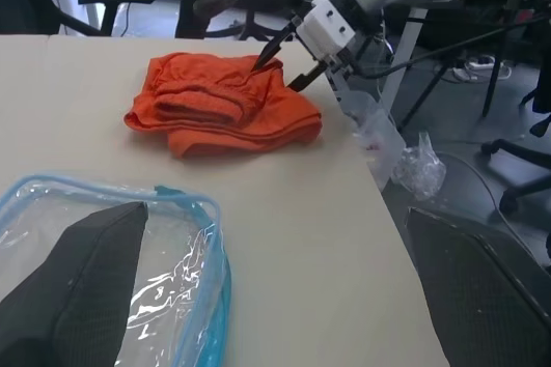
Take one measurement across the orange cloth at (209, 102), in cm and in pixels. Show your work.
Real size: about 18.5 cm
Edge pixels: (132, 108), (303, 96)
Apparent size = sqrt((303 - 132)^2 + (108 - 96)^2) = 171 px
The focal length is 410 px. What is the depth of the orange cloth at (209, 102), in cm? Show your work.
Distance from the camera = focal length * real size / apparent size = 410 * 18.5 / 171 = 44.4 cm
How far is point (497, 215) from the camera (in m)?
1.388
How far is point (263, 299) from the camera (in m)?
0.276
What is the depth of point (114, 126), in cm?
43.5
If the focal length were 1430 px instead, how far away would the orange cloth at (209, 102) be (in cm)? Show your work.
Distance from the camera = focal length * real size / apparent size = 1430 * 18.5 / 171 = 154.7 cm
